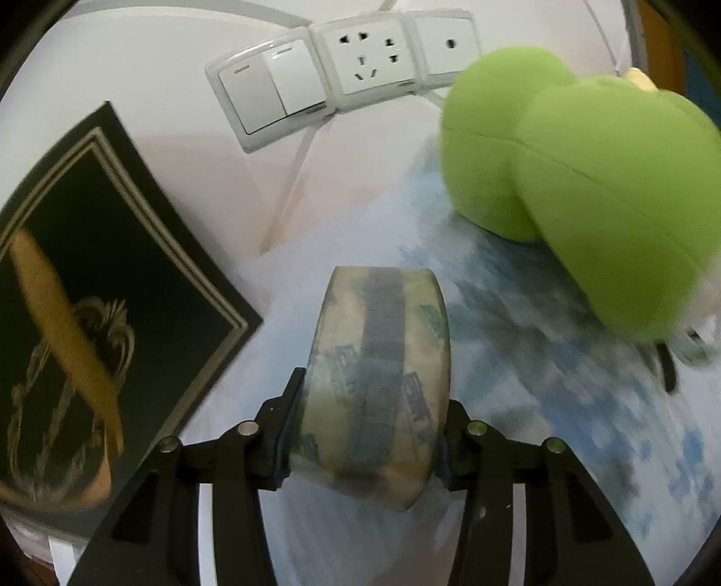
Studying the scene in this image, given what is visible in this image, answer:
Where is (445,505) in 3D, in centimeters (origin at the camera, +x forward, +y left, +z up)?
(9.4, -3.8, -8.9)

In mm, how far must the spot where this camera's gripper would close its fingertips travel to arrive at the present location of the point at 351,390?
48

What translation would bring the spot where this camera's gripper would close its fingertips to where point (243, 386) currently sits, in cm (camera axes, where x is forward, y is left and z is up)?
(3.2, 7.5, -1.9)

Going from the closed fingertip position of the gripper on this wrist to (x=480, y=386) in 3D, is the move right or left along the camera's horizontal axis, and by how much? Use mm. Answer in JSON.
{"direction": "right", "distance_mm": 60}

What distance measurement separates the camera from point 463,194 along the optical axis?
0.15 metres

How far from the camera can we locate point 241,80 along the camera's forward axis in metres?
0.14

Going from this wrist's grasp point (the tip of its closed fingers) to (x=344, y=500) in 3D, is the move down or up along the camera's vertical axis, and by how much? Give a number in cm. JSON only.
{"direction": "down", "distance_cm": 5.8}

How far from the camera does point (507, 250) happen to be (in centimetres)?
17.1

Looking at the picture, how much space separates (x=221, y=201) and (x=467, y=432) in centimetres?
23.4

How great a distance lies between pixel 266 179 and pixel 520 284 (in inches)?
8.17

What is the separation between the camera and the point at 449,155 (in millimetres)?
140

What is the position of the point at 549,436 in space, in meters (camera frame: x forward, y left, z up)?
(0.097, -0.089, -0.062)

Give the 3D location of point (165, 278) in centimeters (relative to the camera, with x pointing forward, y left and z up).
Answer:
(11.9, 10.1, 1.3)

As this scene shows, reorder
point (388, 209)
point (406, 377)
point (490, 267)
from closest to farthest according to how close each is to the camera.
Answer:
point (406, 377), point (490, 267), point (388, 209)

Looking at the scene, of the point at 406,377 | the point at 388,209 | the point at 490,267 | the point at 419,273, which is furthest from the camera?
the point at 388,209

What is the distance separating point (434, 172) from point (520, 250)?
138 mm

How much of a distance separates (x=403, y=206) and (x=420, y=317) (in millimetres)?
167

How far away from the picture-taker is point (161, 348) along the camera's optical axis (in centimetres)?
12.6

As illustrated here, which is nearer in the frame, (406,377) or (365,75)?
(406,377)

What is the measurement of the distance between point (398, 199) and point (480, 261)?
108 millimetres

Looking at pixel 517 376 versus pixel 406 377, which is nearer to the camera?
pixel 406 377

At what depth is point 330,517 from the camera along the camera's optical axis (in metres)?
0.10

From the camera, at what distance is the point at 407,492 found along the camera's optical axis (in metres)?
0.07

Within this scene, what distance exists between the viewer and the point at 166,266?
0.12m

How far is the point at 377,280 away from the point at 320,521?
117mm

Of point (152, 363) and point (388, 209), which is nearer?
point (152, 363)

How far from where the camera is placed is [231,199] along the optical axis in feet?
0.68
